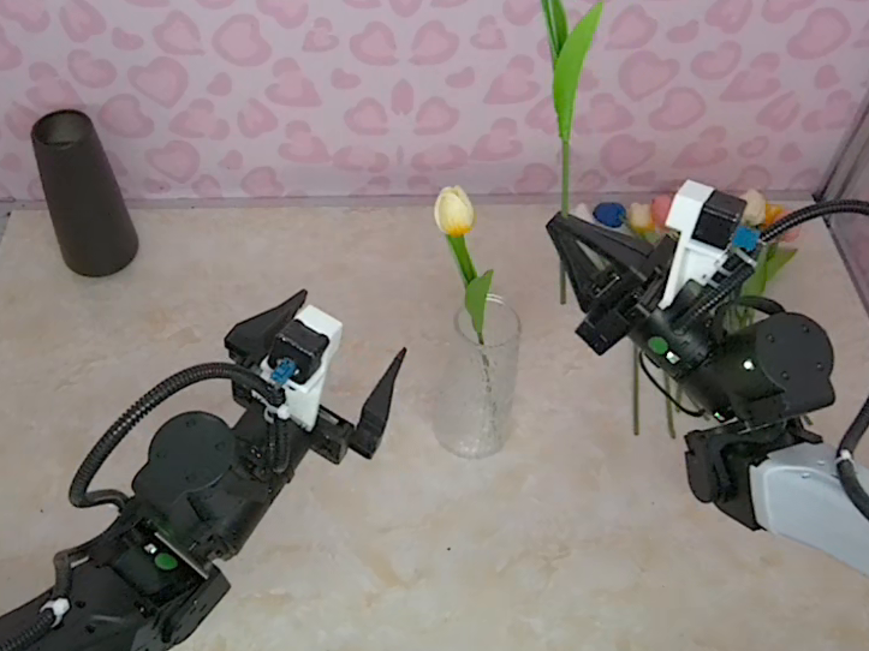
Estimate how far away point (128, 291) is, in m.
1.140
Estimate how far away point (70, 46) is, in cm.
106.9
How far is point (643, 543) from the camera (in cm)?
92.6
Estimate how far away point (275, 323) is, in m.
0.712
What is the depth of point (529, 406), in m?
1.023
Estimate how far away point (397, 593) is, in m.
0.888
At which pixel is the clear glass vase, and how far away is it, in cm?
(477, 390), 89.7 cm
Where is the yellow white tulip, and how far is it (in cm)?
(454, 211), 79.8 cm
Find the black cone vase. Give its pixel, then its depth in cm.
(96, 236), 111.6 cm
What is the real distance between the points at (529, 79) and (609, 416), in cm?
42.5
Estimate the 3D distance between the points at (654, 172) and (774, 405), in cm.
66.9
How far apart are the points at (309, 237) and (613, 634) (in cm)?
59.9
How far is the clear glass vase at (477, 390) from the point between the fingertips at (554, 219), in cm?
23.4
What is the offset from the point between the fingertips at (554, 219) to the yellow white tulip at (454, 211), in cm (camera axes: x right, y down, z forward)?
-7.4, -1.1, 6.7
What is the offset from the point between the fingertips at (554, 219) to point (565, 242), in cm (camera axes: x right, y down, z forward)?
0.8, 1.9, -0.2
